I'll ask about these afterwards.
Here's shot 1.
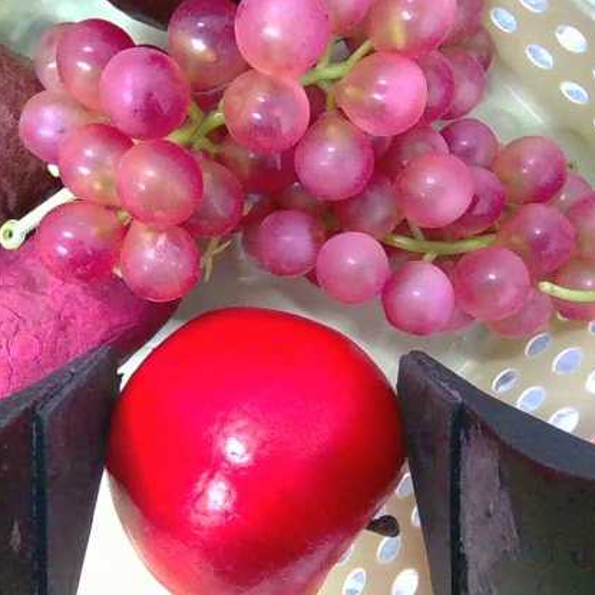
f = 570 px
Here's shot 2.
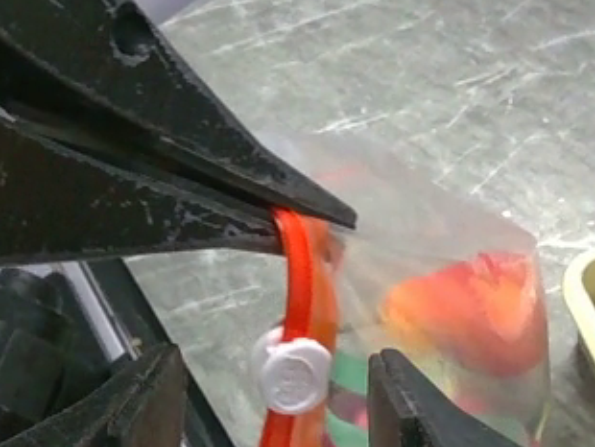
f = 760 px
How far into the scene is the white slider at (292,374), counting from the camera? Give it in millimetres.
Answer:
About 148mm
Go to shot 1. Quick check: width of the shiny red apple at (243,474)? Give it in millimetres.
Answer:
About 58mm
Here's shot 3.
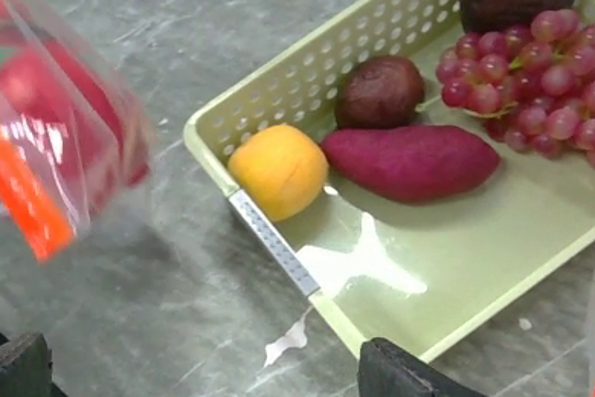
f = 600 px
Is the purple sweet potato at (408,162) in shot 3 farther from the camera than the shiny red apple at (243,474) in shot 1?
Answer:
Yes
